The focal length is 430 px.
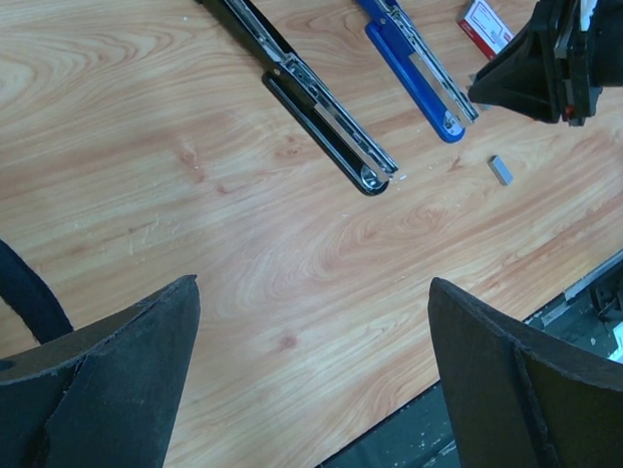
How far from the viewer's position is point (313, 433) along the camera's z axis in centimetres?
38.5

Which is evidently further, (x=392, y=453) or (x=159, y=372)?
(x=392, y=453)

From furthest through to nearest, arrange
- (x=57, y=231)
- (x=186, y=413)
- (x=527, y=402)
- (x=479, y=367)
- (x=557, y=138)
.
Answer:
(x=557, y=138) > (x=186, y=413) > (x=57, y=231) > (x=479, y=367) > (x=527, y=402)

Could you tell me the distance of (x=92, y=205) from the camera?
314 mm

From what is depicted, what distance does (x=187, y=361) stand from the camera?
136mm

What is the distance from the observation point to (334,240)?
0.401 meters

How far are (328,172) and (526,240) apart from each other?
27.7 cm

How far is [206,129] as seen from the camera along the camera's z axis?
0.352 meters

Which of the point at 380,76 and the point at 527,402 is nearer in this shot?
the point at 527,402

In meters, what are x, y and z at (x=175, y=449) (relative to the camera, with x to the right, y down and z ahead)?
(-0.105, 0.166, 0.334)

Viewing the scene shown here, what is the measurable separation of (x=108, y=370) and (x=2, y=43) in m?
0.311

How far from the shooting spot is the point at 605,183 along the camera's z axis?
59.4 cm

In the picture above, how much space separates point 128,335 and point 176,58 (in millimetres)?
305

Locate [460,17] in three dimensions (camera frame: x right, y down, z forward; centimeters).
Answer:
(16.7, -24.2, 48.0)

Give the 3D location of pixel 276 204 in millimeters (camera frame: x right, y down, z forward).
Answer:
(-30, -26, 377)

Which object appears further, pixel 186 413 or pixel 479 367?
pixel 186 413

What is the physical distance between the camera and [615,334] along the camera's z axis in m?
0.584

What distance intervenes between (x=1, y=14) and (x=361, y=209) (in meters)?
0.311

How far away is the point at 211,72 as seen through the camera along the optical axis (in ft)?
1.165

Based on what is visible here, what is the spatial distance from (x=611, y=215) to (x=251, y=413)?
1.824ft

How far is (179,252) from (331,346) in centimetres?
16.1

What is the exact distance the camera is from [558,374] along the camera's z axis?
7.2cm

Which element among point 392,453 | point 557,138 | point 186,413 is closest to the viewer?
point 186,413
